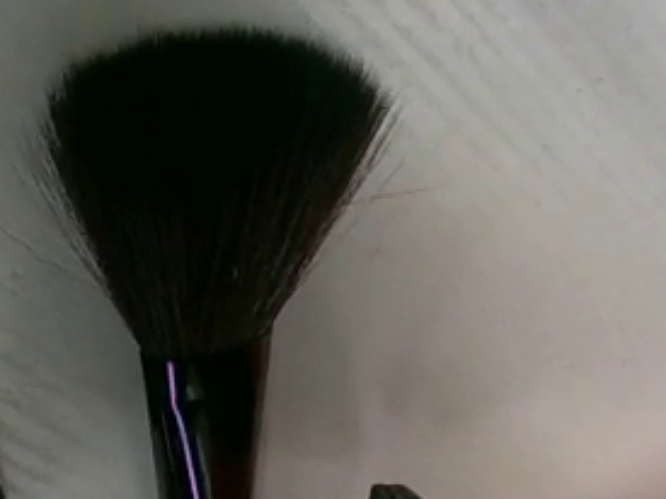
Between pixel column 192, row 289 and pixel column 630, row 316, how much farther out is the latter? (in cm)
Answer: 4.3cm
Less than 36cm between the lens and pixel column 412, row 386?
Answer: yes
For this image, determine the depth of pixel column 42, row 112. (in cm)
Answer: 10.6cm
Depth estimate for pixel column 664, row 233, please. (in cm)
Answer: 14.4cm
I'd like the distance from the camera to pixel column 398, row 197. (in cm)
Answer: 12.7cm
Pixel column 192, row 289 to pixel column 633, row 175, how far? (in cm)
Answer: 6.4cm
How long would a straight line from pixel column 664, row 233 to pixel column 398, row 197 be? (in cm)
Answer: 4.3cm
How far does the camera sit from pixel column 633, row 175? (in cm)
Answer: 13.5cm
